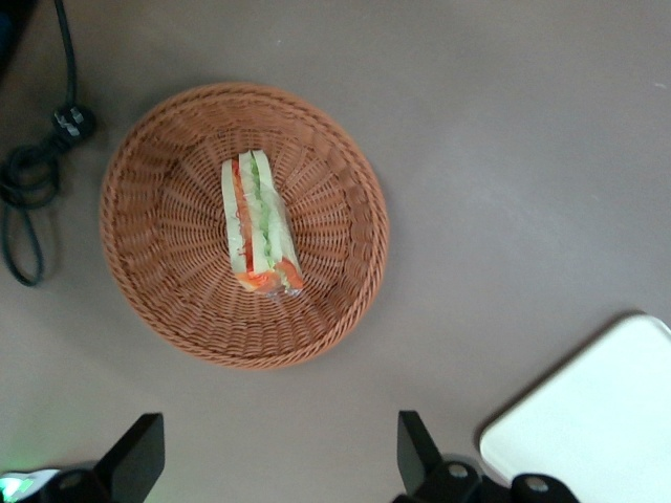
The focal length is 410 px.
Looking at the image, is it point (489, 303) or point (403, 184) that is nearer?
point (403, 184)

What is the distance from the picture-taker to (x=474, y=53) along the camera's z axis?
0.410 m

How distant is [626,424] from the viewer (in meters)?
0.499

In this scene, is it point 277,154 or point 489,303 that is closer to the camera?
point 277,154

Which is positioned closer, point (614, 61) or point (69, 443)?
point (614, 61)

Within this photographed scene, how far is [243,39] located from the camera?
1.351 feet

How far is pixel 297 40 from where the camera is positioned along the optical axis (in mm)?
411

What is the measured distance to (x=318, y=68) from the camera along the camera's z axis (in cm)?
41.7

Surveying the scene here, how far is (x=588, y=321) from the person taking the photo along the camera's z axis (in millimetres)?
472

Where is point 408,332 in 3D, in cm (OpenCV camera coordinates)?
(8.3, 9.0, 48.2)

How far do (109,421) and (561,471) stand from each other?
1.907 feet

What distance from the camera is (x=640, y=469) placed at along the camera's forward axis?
51.2 cm

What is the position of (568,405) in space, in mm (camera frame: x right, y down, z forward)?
(282, 181, 494)

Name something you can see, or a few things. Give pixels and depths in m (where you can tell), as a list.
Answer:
- tray (598,440): 0.505 m
- basket (157,283): 0.430 m
- black cable (31,178)
- sandwich (260,225): 0.396 m

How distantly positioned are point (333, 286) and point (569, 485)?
0.406 m

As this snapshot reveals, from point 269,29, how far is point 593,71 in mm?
331

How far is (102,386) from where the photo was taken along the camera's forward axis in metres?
0.506

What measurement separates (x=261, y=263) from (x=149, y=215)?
0.140m
